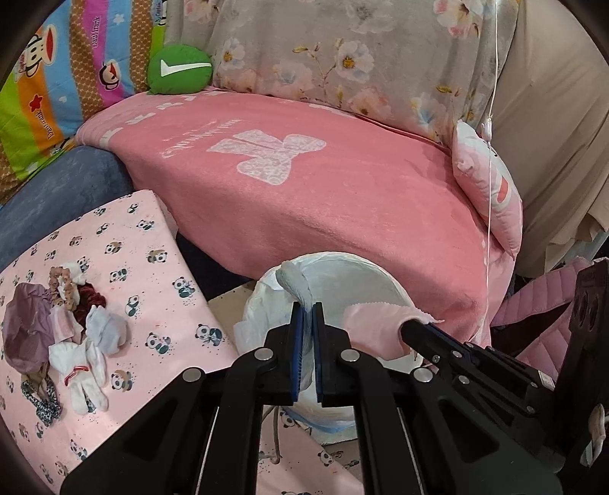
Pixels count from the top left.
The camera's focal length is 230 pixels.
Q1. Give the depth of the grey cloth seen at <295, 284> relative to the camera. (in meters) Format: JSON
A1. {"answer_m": 0.135}

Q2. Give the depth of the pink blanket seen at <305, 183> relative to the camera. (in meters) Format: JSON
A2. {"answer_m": 0.435}

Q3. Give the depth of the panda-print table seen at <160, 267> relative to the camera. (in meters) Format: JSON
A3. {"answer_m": 0.297}

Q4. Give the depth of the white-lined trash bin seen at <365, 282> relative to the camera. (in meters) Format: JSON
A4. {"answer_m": 0.381}

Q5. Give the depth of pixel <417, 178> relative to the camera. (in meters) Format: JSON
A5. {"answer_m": 0.541}

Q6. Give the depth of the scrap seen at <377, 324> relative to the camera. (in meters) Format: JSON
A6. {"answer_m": 0.164}

